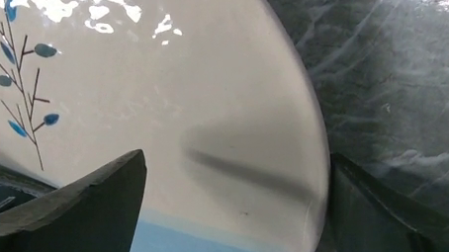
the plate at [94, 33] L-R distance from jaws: left by 0.055 m
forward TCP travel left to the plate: 0.041 m
